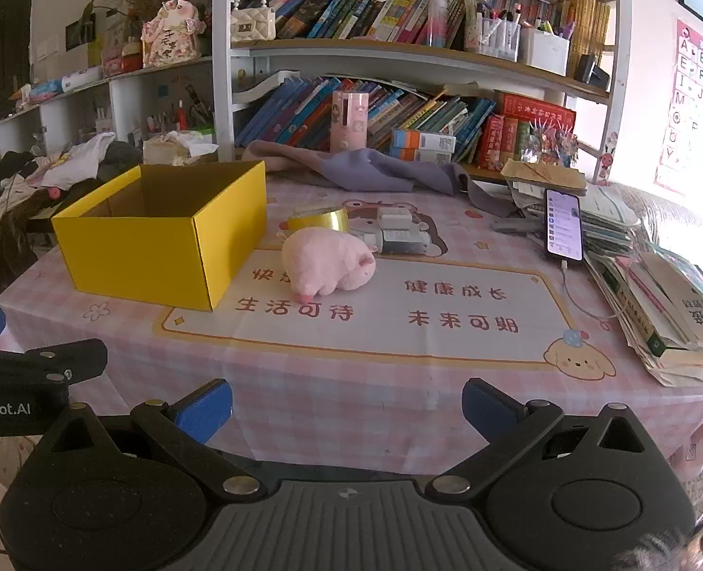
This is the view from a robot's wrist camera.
What's the camera depth reading for the grey-purple cloth seen at [372, 167]? Write numbers in words.
Seventy-one centimetres
Which is closer to the camera if you compare the phone seen at [564, 225] and the counter seen at [358, 409]?
The counter
Need depth of the point at [327, 272] from the camera. Write numbers in words.
Thirty-nine centimetres
Pick the nearer of the point at [102, 354] and the point at [426, 75].
The point at [102, 354]
